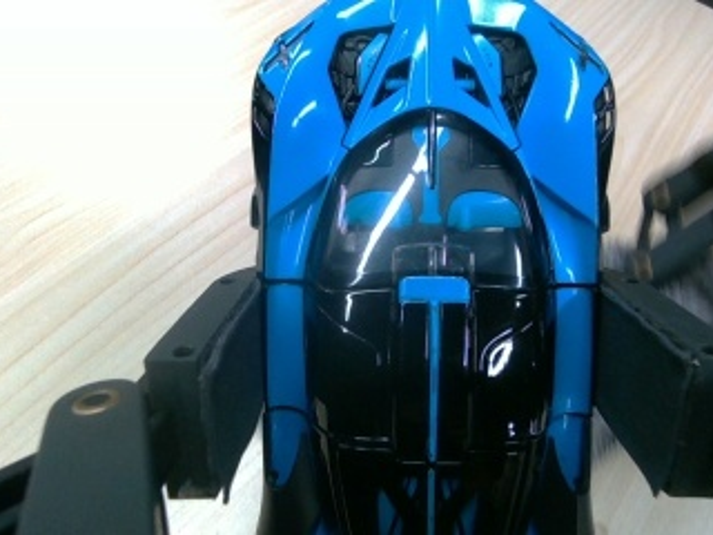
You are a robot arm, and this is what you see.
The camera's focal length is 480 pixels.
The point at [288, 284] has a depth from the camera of 8.1 centimetres.
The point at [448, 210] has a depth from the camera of 7.7 centimetres.
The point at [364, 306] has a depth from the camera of 7.5 centimetres.
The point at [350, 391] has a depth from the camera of 7.5 centimetres.
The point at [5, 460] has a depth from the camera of 18.2 centimetres.
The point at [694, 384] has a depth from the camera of 5.9 centimetres.
